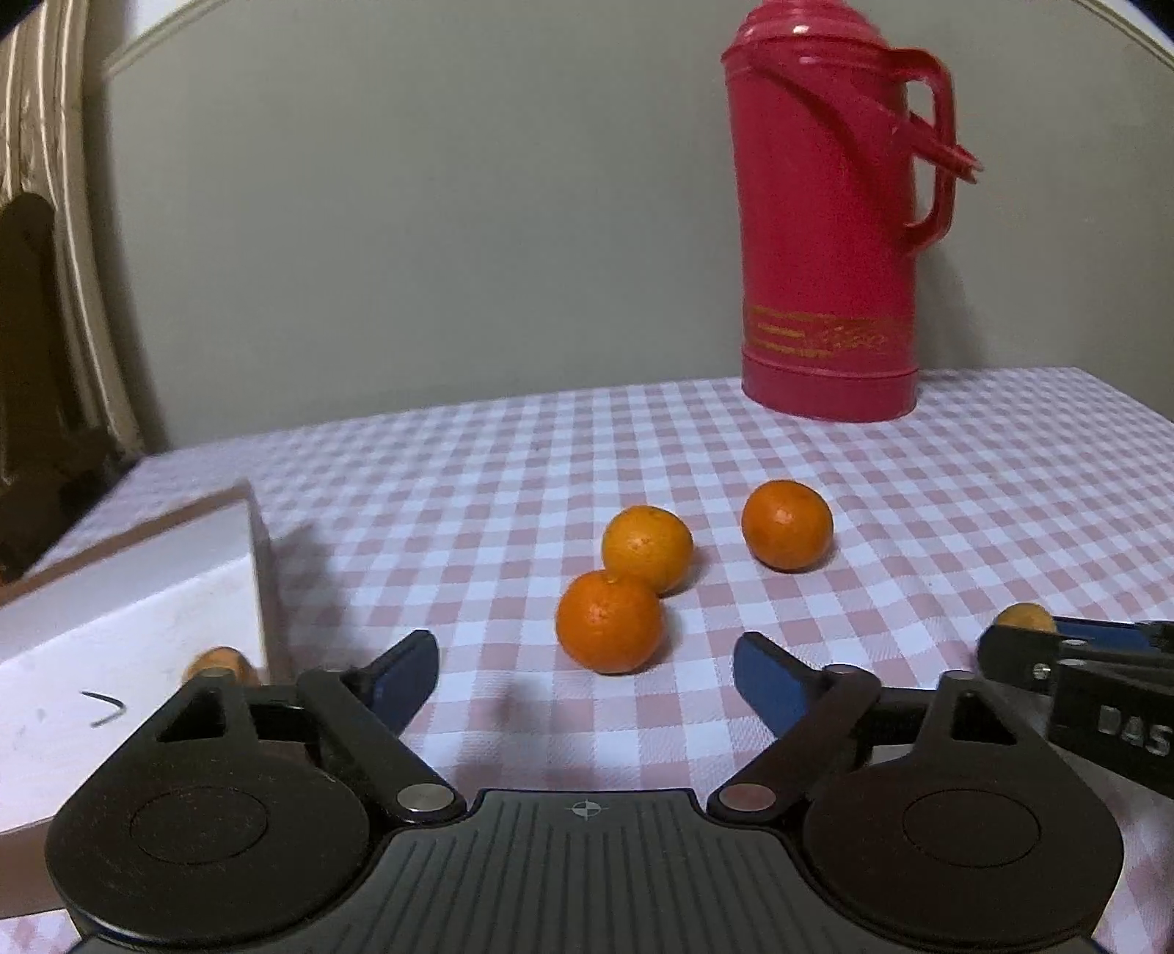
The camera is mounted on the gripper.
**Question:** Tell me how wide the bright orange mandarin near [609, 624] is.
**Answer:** around 0.038 m

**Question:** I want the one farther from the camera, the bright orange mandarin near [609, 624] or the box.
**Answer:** the box

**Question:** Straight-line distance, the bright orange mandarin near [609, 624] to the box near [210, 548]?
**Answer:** around 0.249 m

